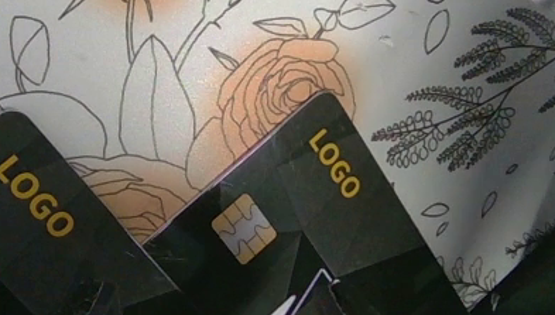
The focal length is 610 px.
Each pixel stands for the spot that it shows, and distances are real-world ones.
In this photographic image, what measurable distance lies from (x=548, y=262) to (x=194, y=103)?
8.9cm

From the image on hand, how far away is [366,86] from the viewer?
4.49 inches

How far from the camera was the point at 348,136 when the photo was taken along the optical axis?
11.4 centimetres

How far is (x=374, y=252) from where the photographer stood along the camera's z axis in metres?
0.124

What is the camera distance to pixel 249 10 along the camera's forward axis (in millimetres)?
99

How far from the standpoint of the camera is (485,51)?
125mm

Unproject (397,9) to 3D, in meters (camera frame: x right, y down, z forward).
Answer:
(0.022, -0.027, 0.113)

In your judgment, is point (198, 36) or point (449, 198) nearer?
point (198, 36)

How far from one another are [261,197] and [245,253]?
11 mm

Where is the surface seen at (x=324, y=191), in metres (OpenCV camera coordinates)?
(0.008, 0.006, 0.115)

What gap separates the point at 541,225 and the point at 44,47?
0.115 meters

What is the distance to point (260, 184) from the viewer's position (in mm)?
108

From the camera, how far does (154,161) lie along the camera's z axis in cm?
9.8

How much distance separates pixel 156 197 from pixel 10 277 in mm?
25

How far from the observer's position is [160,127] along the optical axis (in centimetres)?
9.7

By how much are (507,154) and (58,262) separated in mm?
94

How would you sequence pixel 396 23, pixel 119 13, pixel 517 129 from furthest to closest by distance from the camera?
1. pixel 517 129
2. pixel 396 23
3. pixel 119 13

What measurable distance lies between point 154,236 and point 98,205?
1.1cm

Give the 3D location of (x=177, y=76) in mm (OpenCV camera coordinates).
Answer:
(-16, -13, 96)

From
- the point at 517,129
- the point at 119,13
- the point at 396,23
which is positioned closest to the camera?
the point at 119,13

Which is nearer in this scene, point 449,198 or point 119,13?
point 119,13

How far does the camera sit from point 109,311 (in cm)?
8.6

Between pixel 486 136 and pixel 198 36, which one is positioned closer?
pixel 198 36
